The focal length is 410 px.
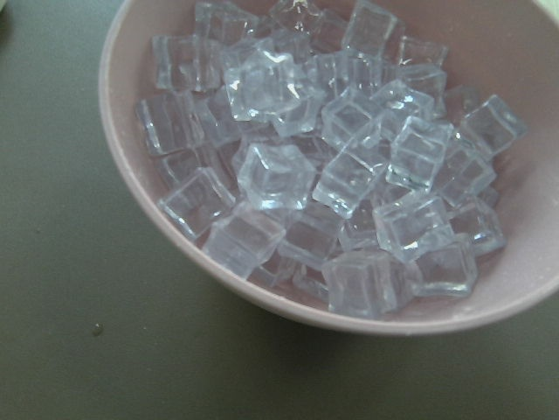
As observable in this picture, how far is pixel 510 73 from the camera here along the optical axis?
0.216 m

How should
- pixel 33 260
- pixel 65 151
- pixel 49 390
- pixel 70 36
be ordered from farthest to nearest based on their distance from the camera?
pixel 70 36
pixel 65 151
pixel 33 260
pixel 49 390

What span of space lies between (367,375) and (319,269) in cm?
6.6

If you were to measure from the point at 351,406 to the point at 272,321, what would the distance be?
0.054 m

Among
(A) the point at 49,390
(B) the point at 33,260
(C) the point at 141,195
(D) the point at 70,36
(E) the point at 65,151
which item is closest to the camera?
(C) the point at 141,195

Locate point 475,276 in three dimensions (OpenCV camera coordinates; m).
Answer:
(0.087, 0.029, 0.180)

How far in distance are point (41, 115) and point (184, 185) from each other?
115 mm

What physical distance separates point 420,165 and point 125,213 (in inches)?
6.03

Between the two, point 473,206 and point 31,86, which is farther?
point 31,86

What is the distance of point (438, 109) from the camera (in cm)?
22.0

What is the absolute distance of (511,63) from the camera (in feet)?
0.708

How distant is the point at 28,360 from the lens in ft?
0.591

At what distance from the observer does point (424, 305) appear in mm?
173

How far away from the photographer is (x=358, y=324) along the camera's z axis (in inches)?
5.15

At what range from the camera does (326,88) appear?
0.690ft

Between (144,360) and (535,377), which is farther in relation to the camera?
(535,377)

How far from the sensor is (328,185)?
19.1 cm

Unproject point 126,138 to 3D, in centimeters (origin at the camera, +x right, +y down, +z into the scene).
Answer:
(-5.9, -2.8, 15.7)

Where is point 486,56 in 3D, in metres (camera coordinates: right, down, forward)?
(0.114, -0.086, 0.223)

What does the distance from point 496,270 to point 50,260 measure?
209mm

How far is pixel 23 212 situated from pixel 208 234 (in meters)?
0.106

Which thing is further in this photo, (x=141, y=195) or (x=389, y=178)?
(x=389, y=178)

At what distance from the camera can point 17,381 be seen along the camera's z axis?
176 millimetres
